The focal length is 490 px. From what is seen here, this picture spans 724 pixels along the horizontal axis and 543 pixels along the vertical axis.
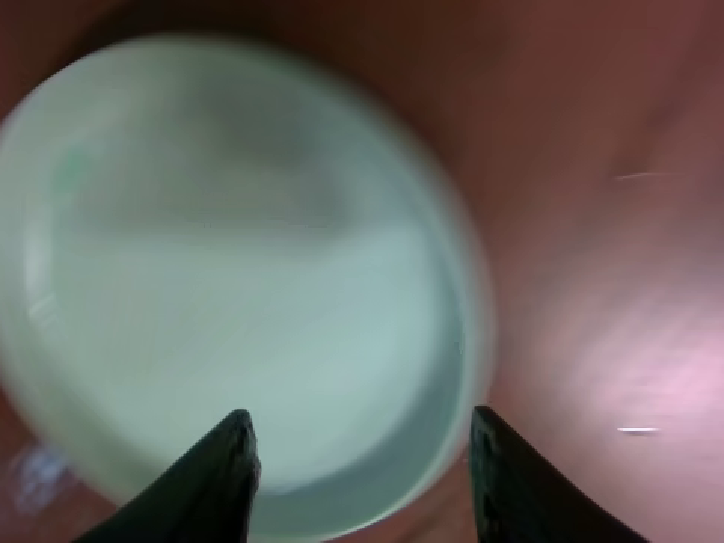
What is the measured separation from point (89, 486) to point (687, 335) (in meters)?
0.266

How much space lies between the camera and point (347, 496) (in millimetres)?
190

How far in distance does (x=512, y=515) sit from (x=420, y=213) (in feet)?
0.352

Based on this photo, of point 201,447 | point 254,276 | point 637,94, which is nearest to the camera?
point 201,447

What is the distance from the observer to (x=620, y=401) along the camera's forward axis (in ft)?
0.551

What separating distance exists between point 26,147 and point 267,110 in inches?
3.78

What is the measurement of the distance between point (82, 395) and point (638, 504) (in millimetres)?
225

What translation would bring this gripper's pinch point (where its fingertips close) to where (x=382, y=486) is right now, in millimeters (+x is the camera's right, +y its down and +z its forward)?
(10, 47, 90)

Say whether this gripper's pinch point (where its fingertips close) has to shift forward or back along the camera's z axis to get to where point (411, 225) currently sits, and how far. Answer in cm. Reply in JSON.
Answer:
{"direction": "forward", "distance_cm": 6.9}

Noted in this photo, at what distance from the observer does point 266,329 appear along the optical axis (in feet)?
0.602

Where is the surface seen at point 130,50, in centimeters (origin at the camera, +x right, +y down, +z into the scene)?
(-7.7, -7.4, 16.1)

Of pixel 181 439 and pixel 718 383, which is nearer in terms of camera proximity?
pixel 718 383

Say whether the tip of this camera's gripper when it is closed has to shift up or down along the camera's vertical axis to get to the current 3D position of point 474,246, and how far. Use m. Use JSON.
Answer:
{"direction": "up", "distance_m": 0.043}

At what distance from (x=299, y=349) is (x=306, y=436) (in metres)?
0.037

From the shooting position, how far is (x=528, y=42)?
144 mm

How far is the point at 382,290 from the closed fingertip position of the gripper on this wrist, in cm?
8.1

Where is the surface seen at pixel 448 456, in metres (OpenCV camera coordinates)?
(0.031, 0.066, 0.176)

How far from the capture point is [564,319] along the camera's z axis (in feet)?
0.539

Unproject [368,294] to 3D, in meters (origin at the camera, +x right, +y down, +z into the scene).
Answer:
(0.002, 0.008, 0.171)

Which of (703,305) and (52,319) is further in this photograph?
(52,319)

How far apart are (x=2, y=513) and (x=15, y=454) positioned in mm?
45

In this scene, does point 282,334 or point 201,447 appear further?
point 282,334

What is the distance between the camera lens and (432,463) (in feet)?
0.576

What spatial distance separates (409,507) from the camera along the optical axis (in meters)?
0.200

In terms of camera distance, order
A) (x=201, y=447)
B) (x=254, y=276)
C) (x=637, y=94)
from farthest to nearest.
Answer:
1. (x=254, y=276)
2. (x=637, y=94)
3. (x=201, y=447)

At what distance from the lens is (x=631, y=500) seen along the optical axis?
0.177 m

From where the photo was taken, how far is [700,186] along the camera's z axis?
14.5 centimetres
